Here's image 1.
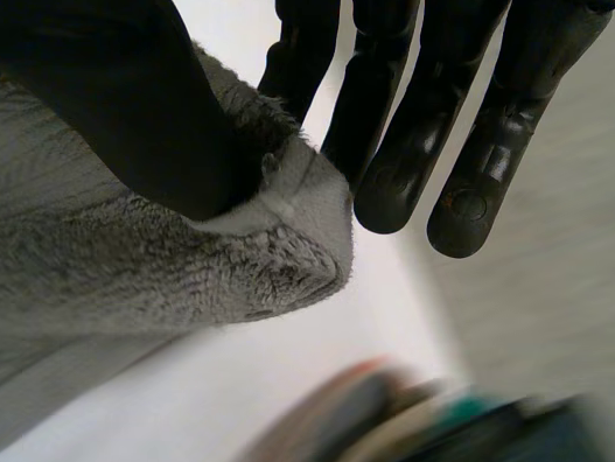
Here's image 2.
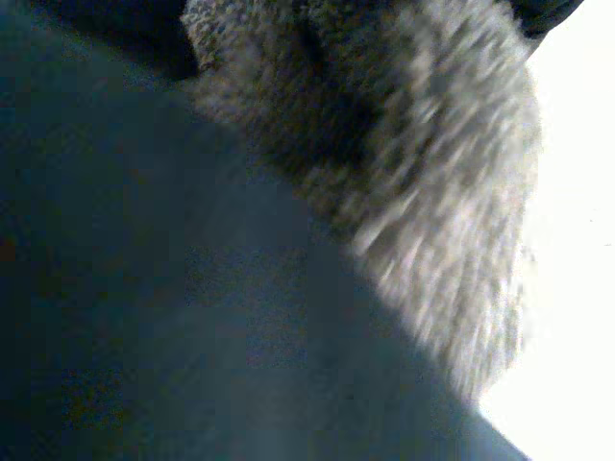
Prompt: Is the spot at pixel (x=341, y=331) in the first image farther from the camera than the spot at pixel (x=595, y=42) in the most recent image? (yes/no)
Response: No.

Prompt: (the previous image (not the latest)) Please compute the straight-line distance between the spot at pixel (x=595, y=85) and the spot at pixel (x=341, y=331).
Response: 418 millimetres.

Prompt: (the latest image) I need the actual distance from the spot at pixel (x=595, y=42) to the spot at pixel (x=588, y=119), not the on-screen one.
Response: 137 millimetres.

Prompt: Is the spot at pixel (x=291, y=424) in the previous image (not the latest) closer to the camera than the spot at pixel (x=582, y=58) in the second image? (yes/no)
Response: Yes.

